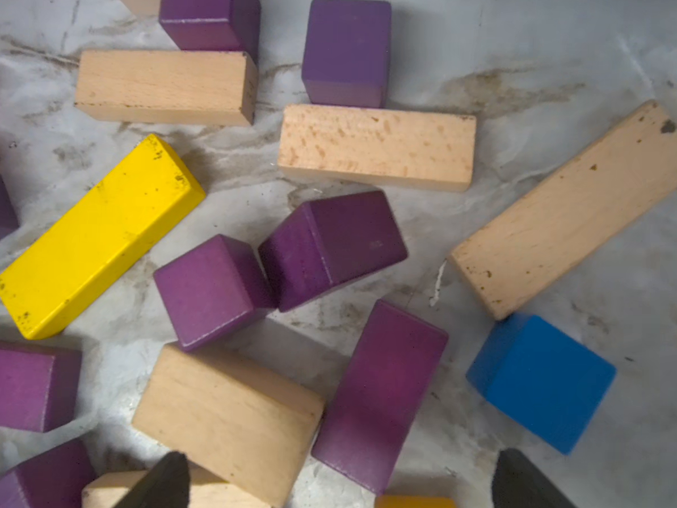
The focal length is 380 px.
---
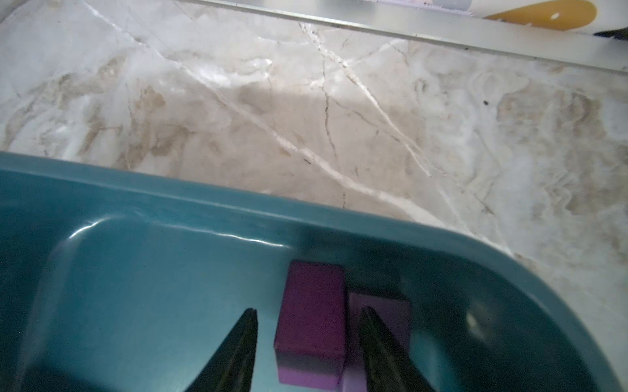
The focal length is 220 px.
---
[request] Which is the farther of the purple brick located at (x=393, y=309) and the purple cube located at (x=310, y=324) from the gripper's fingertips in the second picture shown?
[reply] The purple brick.
